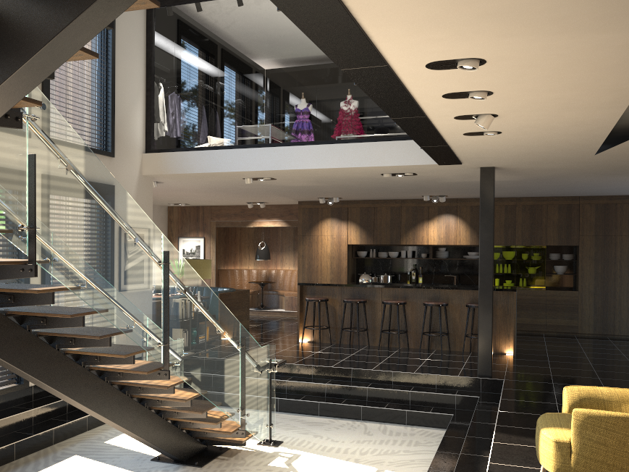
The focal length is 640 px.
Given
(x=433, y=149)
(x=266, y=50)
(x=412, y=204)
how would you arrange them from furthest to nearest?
1. (x=266, y=50)
2. (x=412, y=204)
3. (x=433, y=149)

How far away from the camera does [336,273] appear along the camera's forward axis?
552 inches

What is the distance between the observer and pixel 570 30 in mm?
3242

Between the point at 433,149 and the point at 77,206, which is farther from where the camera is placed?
the point at 433,149

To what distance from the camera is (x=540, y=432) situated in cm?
408

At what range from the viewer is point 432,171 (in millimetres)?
8836

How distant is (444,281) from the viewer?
14089 millimetres

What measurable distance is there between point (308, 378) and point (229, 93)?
2726 centimetres

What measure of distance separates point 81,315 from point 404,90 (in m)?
2.61

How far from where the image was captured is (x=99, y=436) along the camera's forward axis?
7185 millimetres

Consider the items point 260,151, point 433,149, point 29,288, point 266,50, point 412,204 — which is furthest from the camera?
point 266,50

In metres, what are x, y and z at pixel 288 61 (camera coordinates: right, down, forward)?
(-1.37, -9.06, 33.75)

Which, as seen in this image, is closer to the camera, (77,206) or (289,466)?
(77,206)

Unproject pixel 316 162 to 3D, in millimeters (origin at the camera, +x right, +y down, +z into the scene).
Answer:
(27, -980, 8624)

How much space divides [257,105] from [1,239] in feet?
94.6

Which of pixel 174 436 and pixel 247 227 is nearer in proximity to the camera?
pixel 174 436

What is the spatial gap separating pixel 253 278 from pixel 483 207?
362 inches

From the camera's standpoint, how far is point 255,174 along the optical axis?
937cm

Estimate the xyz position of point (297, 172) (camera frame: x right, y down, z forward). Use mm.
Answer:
(-247, -891, 9078)

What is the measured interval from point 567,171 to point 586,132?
2941mm

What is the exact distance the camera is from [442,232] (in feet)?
43.8

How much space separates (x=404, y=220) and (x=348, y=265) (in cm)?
158

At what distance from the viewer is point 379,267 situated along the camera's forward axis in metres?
14.5
